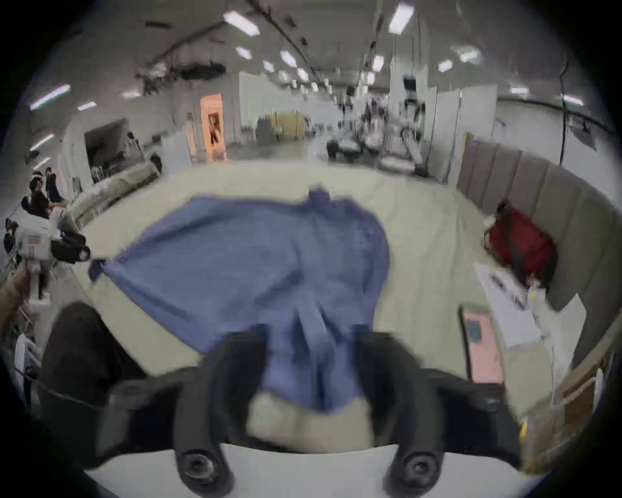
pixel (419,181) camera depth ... 0.9 m.
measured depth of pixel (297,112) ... 6.1 m.
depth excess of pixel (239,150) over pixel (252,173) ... 4.4 m.
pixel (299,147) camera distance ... 5.1 m.
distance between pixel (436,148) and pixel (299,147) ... 3.9 m.
